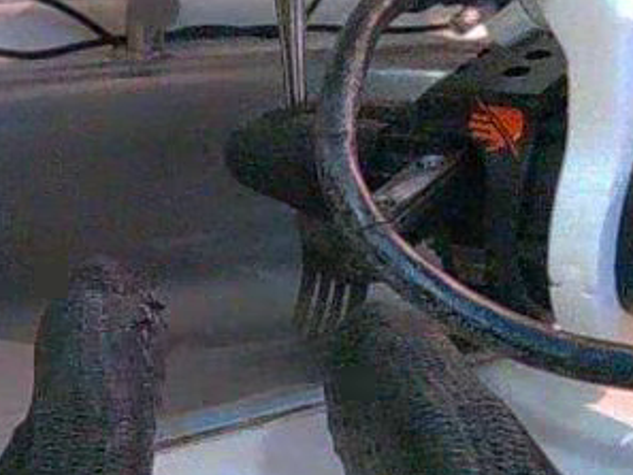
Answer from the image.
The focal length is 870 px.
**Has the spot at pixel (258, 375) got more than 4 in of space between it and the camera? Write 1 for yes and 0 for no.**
1

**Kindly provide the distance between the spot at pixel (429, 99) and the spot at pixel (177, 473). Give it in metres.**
0.101 m or so.

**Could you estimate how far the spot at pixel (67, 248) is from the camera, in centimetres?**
Somewhere near 56.6 cm.

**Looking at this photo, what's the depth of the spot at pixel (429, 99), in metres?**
Roughly 0.205 m.

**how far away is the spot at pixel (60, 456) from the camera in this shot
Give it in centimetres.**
Roughly 6.7 cm from the viewpoint.

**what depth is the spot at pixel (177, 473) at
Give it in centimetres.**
I'd say 17.9 cm.

